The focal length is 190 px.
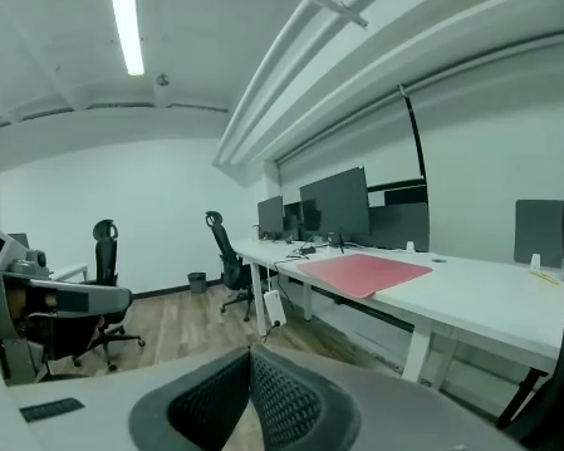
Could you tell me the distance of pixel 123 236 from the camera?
2245 mm

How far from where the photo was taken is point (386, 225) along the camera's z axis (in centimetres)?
107.1

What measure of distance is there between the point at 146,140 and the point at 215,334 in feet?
10.028

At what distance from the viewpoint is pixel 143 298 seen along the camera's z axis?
92.35 inches

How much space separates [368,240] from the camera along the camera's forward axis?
1.187m

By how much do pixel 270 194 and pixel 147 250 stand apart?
2018 mm

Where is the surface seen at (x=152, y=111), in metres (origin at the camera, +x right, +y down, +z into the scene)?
(-2.105, -2.032, 2.588)

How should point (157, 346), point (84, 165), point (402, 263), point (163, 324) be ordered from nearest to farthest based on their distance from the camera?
point (402, 263)
point (157, 346)
point (163, 324)
point (84, 165)

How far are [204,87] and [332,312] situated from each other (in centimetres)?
385.1

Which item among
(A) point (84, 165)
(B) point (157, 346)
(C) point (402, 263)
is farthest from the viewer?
(A) point (84, 165)

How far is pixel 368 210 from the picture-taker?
0.996 m

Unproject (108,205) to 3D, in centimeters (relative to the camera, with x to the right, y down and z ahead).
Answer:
(-254.4, -37.9, 216.1)

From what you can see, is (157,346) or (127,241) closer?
(157,346)

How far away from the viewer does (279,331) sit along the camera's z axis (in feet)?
5.142

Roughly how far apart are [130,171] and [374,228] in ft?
10.604

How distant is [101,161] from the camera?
2128 mm

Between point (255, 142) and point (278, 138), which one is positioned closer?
point (278, 138)

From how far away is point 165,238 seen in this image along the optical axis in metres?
2.560

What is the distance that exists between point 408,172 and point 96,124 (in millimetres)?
4131

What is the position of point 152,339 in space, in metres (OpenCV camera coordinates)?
(-1.225, 1.087, 1.366)

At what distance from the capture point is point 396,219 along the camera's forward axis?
1012 millimetres

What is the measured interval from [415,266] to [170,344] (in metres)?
1.882

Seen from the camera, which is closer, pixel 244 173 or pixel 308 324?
pixel 308 324
